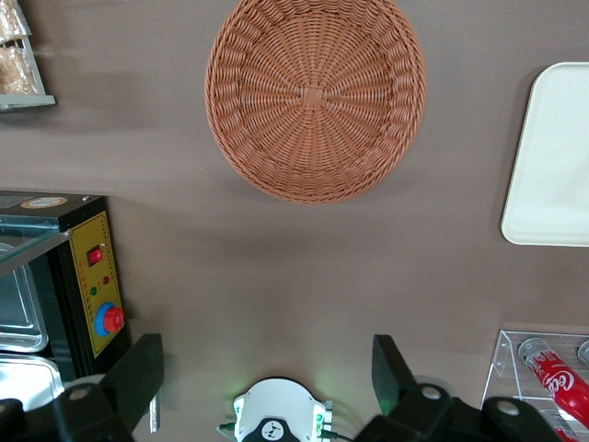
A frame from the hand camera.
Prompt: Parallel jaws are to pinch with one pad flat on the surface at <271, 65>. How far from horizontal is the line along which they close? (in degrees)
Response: 88 deg

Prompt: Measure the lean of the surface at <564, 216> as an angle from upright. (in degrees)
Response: 90 deg

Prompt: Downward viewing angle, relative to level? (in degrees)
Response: 70 deg

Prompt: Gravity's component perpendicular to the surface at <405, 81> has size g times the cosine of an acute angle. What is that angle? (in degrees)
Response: 62 deg

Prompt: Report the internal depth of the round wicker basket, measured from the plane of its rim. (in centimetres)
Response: 4.5 cm

